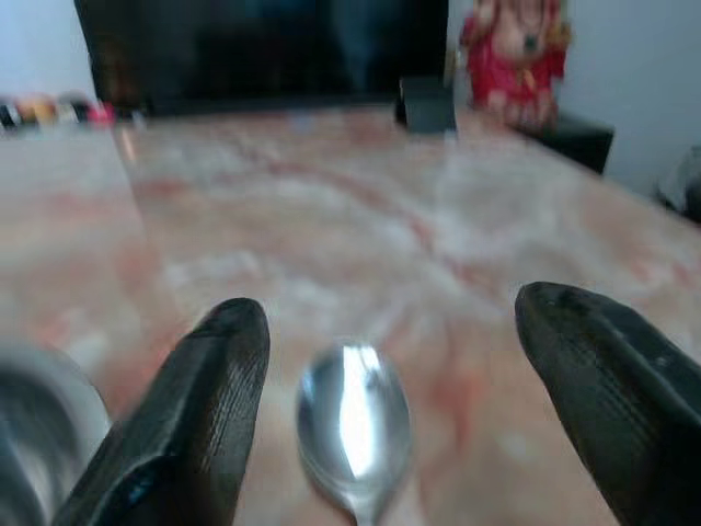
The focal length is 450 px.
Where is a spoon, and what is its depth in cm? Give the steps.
Position in the image: (332, 427)
Edge pixels: (298, 434), (411, 434)
Apparent size = 411 − 298 = 113 px
Real size ≈ 4.3 cm
Distance from the camera = focal length × real size / apparent size = 450 × 4.3 / 113 = 17.1 cm
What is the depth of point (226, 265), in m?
0.29
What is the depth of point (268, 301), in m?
0.26
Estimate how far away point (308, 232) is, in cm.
33.6
